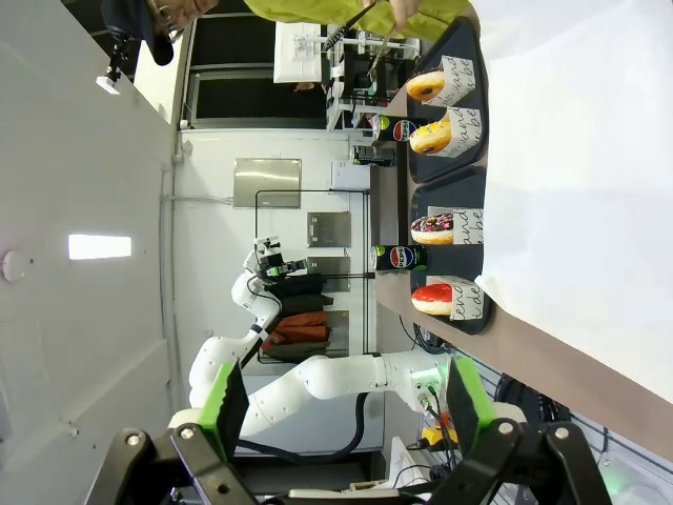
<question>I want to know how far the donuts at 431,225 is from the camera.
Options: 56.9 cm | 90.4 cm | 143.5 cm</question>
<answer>56.9 cm</answer>
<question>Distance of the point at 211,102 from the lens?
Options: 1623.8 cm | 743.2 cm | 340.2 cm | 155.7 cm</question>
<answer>340.2 cm</answer>
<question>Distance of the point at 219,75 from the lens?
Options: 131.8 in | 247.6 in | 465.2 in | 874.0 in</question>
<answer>131.8 in</answer>
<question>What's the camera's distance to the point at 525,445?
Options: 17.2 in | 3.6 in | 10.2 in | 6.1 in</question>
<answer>3.6 in</answer>
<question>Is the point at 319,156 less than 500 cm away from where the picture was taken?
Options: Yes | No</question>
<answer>Yes</answer>
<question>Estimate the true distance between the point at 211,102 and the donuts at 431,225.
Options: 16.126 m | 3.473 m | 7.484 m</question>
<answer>3.473 m</answer>
